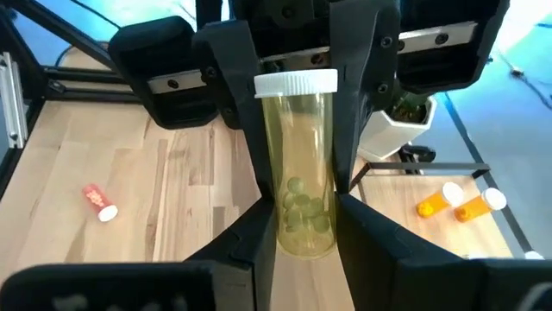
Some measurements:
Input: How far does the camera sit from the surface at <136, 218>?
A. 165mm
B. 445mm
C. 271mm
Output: B.
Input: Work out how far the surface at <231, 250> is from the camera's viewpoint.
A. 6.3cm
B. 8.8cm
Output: A.
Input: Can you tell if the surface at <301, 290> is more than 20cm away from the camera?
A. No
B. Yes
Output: B.
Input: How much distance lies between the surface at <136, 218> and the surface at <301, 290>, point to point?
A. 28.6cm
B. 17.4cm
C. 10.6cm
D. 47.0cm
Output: A.
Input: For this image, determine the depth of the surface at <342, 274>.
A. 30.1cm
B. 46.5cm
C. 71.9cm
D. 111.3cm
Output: B.
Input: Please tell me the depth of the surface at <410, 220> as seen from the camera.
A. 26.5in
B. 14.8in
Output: B.
